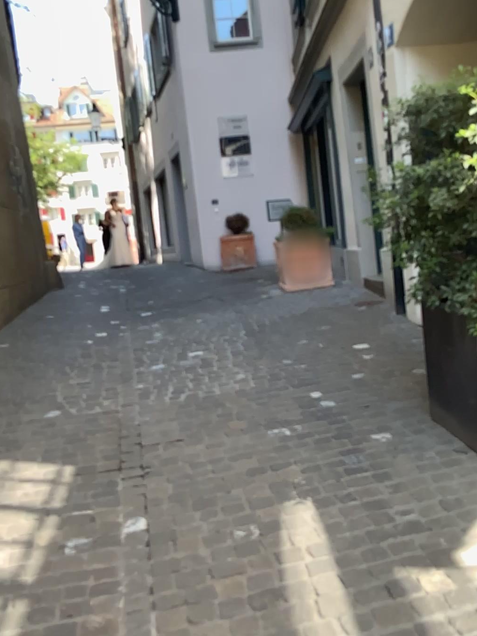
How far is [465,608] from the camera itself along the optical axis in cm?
211

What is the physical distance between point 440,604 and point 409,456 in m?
1.09

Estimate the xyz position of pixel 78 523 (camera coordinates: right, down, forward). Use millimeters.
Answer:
(-621, 802, 2953)

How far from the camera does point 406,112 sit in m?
3.32

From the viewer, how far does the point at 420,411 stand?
377 centimetres

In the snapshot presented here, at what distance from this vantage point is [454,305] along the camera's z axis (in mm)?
3138

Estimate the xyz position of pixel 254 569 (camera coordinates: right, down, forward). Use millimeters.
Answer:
(55, 837, 2492)

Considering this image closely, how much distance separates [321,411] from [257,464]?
2.36ft

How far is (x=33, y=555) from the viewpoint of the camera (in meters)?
2.73

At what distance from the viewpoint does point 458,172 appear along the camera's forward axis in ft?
9.36

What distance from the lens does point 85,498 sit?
10.4 feet

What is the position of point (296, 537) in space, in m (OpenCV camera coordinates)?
(0.21, 0.78, 2.64)

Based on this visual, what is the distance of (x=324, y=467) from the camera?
3.22m

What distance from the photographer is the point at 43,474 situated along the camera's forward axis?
3.48 metres
